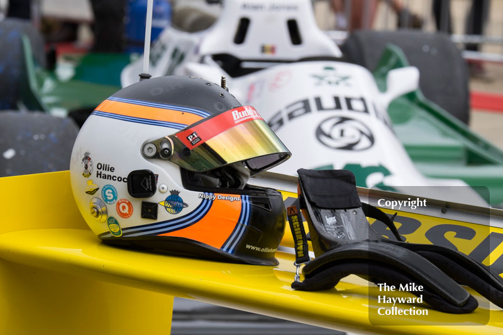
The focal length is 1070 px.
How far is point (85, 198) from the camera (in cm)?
169.4
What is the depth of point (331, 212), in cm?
167.7
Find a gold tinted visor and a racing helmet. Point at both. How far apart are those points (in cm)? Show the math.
Gold tinted visor: at (229, 142), depth: about 162.9 cm
Racing helmet: at (179, 172), depth: about 165.0 cm
Difference in the image plane: about 8.9 cm
Depth difference = 165.0 - 162.9 = 2.1 cm
Total distance = sqrt(difference in the image plane^2 + depth difference^2) = sqrt(8.9^2 + 2.1^2) = 9.1 cm
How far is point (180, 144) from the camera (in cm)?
163.3
